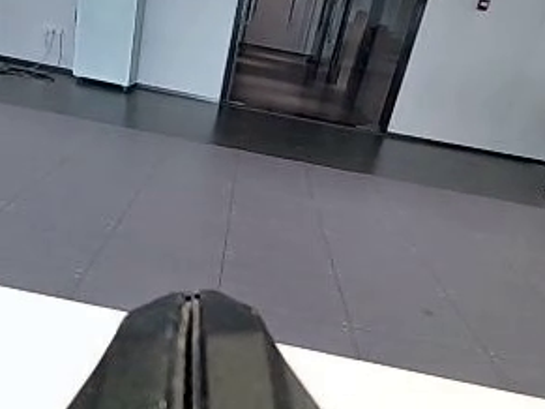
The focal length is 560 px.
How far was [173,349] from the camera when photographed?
0.073 m

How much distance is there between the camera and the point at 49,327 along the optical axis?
415 millimetres

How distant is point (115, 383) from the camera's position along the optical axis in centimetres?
6.6

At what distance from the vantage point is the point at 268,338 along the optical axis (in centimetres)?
7.6

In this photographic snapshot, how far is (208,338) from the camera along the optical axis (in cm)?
7.4

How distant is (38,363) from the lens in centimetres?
37.2
